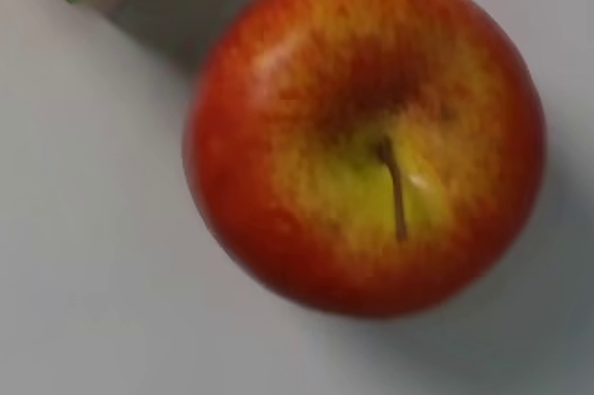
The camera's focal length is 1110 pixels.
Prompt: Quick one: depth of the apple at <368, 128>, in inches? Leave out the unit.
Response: 8.7

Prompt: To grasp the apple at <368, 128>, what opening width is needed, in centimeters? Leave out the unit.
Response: 7.1

